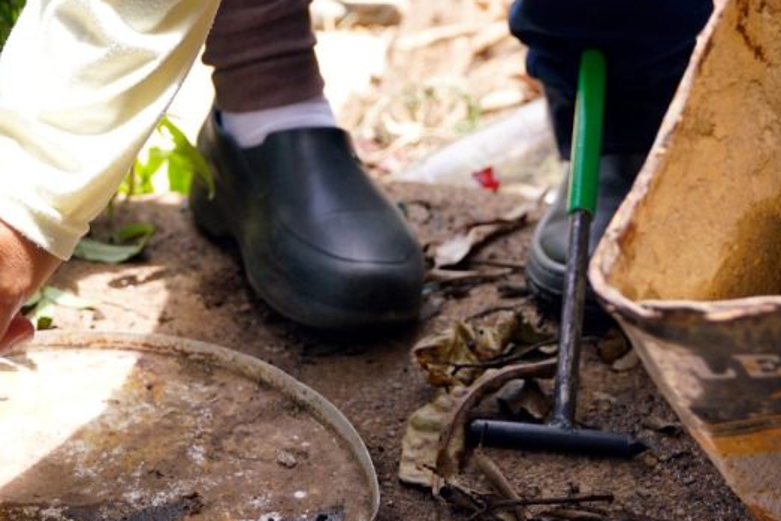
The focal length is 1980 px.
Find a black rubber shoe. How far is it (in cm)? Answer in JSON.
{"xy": [310, 229], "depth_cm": 193.3}
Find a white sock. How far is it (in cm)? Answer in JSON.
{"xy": [276, 120], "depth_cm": 204.9}
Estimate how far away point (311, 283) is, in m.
1.910
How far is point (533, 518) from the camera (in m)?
1.624
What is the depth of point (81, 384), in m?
1.826
